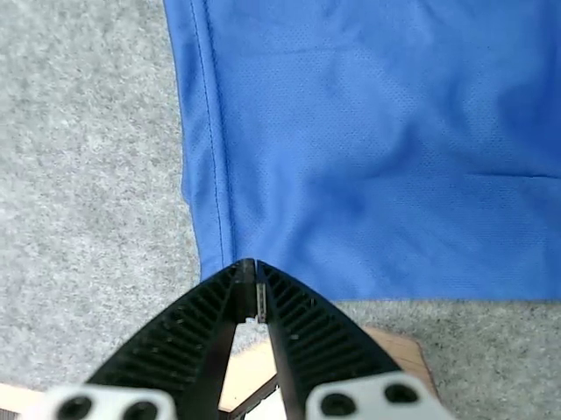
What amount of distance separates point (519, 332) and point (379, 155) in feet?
0.396

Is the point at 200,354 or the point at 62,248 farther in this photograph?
the point at 62,248

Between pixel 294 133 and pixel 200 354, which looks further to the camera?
pixel 294 133

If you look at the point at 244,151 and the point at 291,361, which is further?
the point at 244,151

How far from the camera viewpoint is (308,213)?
201 millimetres

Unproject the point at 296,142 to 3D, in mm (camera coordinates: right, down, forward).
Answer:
(13, -31, 195)

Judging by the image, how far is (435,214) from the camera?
197 millimetres

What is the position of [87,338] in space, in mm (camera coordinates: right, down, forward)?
(-105, 76, 229)

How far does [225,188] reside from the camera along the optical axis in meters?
0.201

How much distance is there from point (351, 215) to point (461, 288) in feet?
0.224

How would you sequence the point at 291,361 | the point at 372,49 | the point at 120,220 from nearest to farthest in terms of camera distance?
the point at 291,361 → the point at 372,49 → the point at 120,220

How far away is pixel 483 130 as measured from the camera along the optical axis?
18.7cm

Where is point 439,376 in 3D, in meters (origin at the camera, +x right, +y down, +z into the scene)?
(0.092, 0.093, 0.217)

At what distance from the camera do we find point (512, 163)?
188mm

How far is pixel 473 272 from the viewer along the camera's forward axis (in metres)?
0.203

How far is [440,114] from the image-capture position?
187 mm

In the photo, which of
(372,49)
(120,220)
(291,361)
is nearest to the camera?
(291,361)

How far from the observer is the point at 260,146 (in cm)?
19.7

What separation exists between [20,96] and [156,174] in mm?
77

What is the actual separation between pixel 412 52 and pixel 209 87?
9.5 cm

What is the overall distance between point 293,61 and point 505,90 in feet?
0.321

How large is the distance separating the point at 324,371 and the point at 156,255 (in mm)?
149

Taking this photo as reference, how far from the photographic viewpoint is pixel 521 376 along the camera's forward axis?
21.4cm
